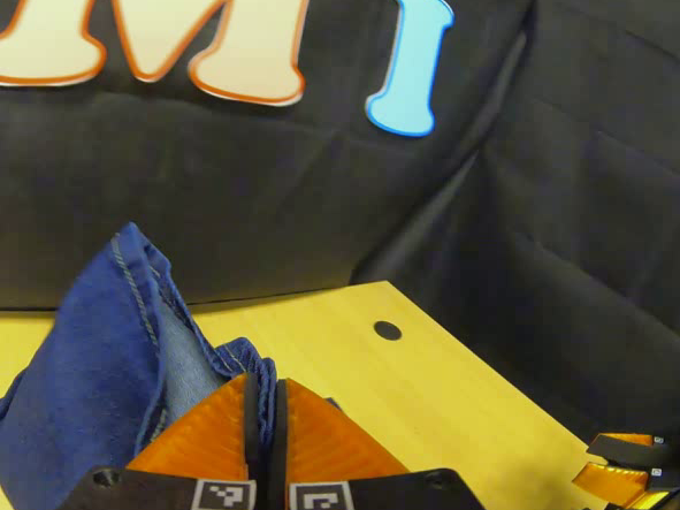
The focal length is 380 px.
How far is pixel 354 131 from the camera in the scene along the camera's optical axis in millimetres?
478

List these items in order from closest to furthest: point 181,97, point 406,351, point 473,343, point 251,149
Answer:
point 181,97
point 251,149
point 406,351
point 473,343

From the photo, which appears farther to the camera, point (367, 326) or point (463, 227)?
point (463, 227)

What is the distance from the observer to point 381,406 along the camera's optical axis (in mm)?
454

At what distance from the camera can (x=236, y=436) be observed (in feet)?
0.313

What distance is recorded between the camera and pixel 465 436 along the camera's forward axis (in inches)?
17.52

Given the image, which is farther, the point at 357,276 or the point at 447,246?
the point at 447,246

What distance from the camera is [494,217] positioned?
2.799ft

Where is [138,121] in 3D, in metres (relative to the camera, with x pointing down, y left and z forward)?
(-0.142, 0.185, 0.285)

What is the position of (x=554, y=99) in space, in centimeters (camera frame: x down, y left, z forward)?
(-39.9, -53.7, 70.6)

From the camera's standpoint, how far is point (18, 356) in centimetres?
28.4

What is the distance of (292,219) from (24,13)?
43.2 cm

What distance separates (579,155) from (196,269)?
0.844 m

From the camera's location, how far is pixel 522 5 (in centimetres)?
59.3

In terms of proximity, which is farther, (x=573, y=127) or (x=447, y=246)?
(x=447, y=246)

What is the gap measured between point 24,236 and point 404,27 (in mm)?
564

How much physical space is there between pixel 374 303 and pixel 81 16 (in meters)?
0.666

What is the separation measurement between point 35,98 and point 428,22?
529 millimetres

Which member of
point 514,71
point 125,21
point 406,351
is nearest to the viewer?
point 125,21

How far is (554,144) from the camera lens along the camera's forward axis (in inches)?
28.93

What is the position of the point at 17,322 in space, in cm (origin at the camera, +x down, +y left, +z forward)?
(10.7, 38.5, 31.6)

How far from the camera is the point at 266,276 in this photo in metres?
0.547

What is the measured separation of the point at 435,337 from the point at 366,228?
265 mm
